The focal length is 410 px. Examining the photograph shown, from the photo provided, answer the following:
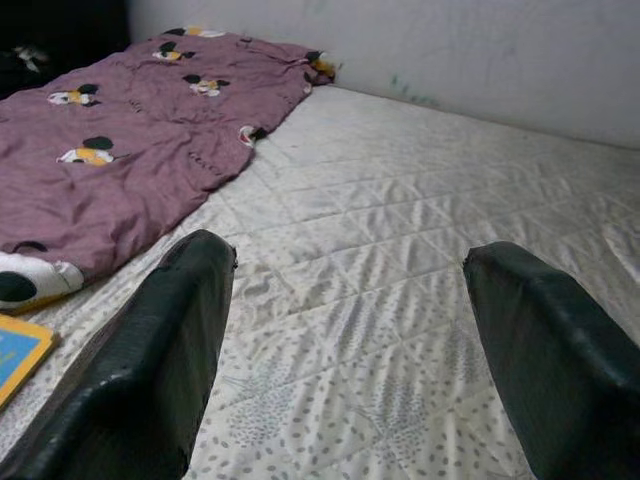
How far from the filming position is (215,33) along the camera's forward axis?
4.368 ft

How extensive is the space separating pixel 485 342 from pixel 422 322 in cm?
49.1

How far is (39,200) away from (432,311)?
62.7 centimetres

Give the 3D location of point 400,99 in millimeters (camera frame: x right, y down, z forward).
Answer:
(254, -444, 1313)

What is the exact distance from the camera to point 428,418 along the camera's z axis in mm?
455

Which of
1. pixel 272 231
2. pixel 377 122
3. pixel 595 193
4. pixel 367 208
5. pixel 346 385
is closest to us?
pixel 346 385

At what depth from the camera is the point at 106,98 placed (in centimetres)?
98.9

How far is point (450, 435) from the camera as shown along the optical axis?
0.442 m

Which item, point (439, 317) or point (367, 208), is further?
point (367, 208)

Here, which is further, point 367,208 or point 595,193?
point 595,193

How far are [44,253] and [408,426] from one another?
0.499 metres

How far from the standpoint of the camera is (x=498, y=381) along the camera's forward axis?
88mm

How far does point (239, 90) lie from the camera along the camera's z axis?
44.25 inches

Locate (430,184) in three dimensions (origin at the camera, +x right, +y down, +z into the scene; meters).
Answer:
(0.237, -0.116, 0.889)

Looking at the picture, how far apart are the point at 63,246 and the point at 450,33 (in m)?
1.128

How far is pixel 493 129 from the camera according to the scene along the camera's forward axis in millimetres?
1196

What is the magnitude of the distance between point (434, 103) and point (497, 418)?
1053mm

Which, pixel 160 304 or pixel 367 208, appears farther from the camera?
pixel 367 208

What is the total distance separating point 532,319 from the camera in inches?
2.83

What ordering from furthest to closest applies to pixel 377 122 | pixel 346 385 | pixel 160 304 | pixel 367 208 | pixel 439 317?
pixel 377 122, pixel 367 208, pixel 439 317, pixel 346 385, pixel 160 304

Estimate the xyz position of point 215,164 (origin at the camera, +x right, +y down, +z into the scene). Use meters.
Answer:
(-0.210, -0.147, 0.817)

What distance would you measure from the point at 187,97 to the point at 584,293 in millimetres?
1108

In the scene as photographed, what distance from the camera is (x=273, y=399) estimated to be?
0.449 m
